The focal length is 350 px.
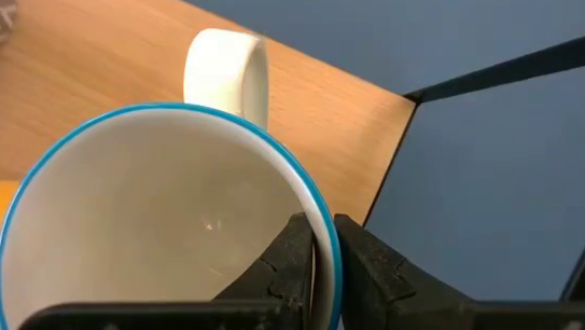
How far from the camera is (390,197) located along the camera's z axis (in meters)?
0.256

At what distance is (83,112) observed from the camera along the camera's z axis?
0.197 m

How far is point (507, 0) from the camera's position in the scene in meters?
0.243

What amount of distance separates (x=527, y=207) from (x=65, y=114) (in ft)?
1.041

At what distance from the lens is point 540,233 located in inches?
10.27

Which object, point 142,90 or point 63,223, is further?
point 142,90

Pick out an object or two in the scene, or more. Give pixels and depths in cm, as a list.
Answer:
- blue lip (162, 230): 12.2 cm

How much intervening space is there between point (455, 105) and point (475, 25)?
57 millimetres

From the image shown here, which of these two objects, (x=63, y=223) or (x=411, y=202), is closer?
(x=63, y=223)

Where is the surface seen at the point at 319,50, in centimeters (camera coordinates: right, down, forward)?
(1.9, -7.9, 24.2)

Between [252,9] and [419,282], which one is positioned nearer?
[419,282]

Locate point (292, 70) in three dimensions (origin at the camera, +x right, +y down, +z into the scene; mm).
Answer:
(0, -53, 197)

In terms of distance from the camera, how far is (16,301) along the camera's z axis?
3.56 inches

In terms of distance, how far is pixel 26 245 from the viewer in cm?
9.4

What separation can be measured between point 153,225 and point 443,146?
0.208m

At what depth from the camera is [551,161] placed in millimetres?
256

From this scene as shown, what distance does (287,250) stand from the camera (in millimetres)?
78

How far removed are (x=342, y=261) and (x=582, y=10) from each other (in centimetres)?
28.4
